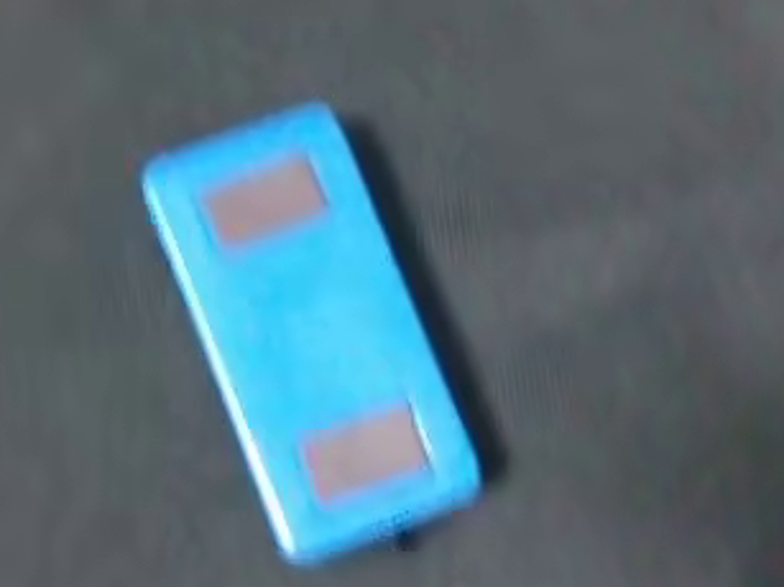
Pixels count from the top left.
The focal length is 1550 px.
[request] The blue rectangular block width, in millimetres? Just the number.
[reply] 53
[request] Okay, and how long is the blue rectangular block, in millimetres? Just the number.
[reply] 111
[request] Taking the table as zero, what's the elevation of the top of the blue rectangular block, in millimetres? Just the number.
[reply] 19
